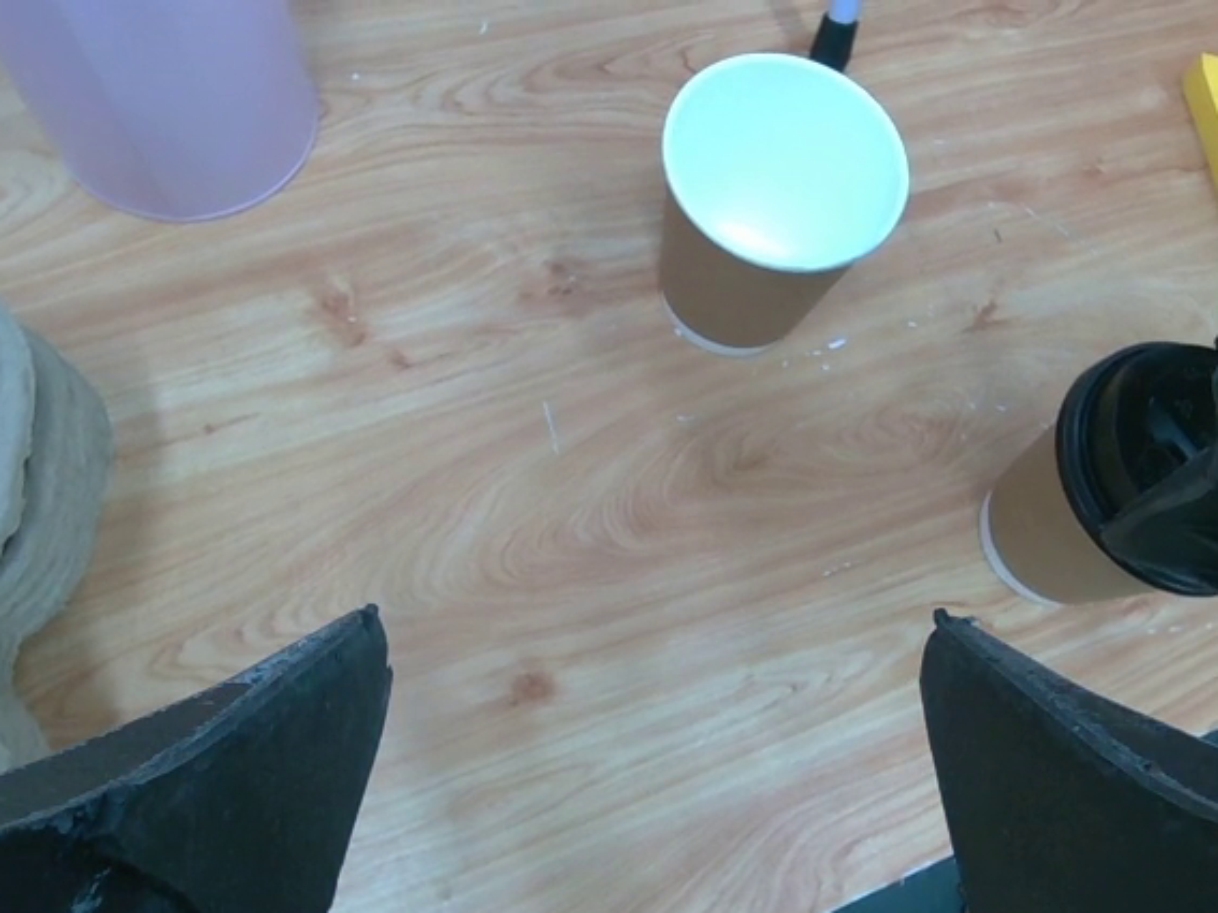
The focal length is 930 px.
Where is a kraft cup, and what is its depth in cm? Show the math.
Position in the image: (783, 149)
Endpoints: (781, 337), (787, 55)
Size in pixels = sqrt((787 - 781)^2 + (337 - 55)^2) = 282 px
Actual size ≈ 10.1 cm
Distance from the camera = focal length * actual size / size in pixels = 930 * 10.1 / 282 = 33.3 cm
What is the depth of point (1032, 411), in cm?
41.5
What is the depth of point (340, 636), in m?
0.13
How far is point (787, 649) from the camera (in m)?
0.37
